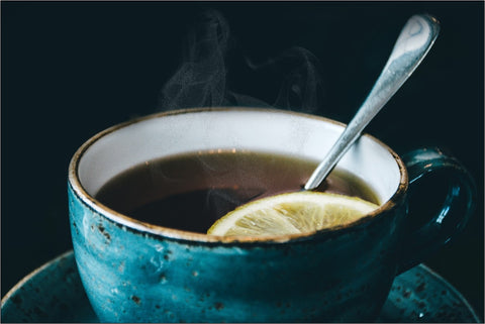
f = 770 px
Give me a length estimate for the teal ceramic cup at (250,262).
Answer:
roughly 4.0 inches
What is the depth value of the lemon slice?
Answer:
roughly 9.1 inches
Let me know the length of the lemon slice.
Answer:
roughly 2.0 inches
